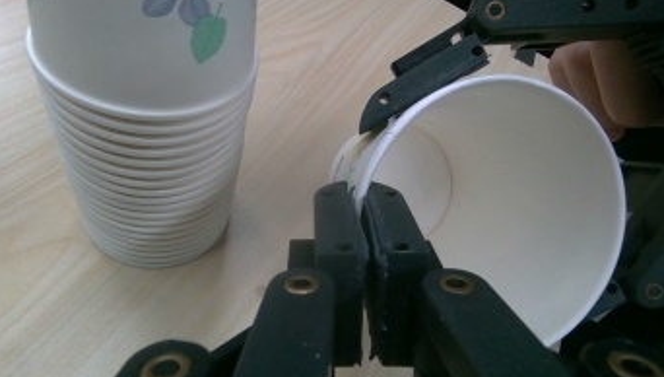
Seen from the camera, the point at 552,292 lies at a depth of 4.4 inches.
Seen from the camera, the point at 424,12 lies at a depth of 17.2 inches.
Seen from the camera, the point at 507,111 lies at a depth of 4.3 inches.
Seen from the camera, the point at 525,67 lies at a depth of 16.7 inches.
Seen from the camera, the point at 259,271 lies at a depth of 8.4 inches.
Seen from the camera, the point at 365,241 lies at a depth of 3.4 inches.
